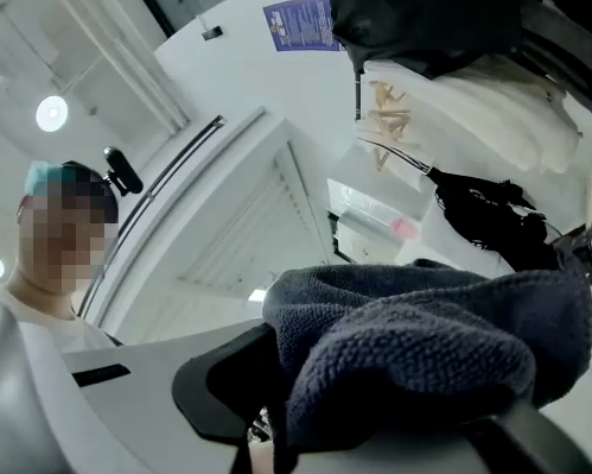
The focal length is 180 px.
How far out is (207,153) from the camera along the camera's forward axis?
4.449 ft

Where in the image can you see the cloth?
(425, 343)

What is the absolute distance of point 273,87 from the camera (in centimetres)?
113.7

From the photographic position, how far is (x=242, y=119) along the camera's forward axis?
4.633 feet

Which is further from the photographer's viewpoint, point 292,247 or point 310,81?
point 292,247

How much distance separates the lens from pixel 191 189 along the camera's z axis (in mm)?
1400

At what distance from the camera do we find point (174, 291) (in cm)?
158.6

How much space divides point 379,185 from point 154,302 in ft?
7.493

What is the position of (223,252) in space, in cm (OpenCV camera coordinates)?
(-90.7, 19.8, 215.4)

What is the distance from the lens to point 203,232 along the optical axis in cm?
152.0

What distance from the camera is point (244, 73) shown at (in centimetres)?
113.2

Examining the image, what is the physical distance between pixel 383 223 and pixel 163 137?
3743 mm

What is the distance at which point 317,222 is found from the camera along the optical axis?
3.262m

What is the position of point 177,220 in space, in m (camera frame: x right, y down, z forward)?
(-0.998, -0.134, 1.337)

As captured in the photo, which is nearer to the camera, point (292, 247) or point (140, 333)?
point (140, 333)

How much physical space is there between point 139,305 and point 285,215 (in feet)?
7.291

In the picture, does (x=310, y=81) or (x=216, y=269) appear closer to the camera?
(x=310, y=81)

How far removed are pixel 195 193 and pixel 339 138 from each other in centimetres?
125.7
